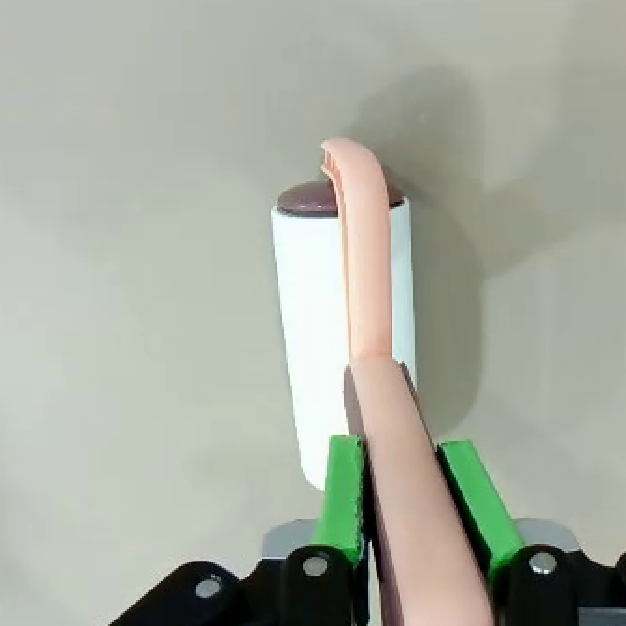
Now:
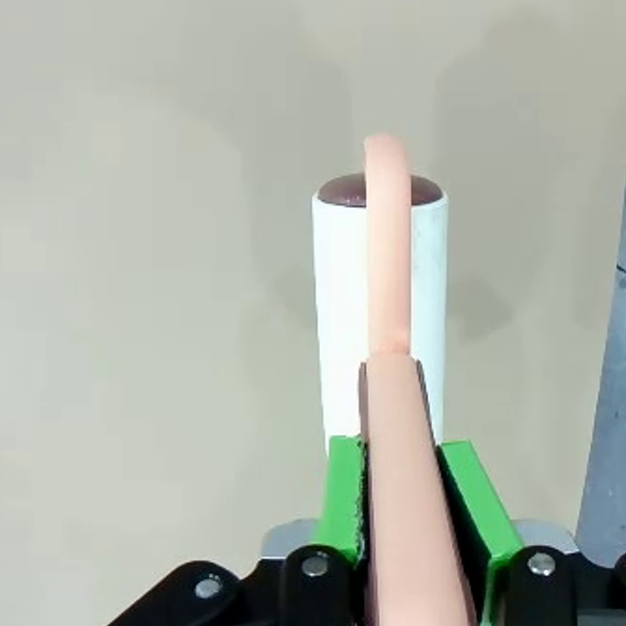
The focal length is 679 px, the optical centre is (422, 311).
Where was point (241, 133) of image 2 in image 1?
[267, 139]
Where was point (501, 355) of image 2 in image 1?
out of view
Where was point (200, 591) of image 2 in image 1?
on the gripper
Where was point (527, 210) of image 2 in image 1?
out of view
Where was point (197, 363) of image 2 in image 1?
[248, 419]
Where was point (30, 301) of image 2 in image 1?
[59, 348]
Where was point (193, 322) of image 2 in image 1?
[238, 373]
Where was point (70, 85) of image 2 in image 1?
[60, 96]
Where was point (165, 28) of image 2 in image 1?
[157, 14]
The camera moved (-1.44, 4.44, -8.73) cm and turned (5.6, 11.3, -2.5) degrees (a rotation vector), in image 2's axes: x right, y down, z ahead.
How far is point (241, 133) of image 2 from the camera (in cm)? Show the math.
Match in image 1: (267, 139)
Lens distortion: too large to triangulate
Depth by eye ≈ 32.7 cm
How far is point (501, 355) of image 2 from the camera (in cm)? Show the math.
Match in image 1: out of view, so can't triangulate
Depth by eye ≈ 35.1 cm
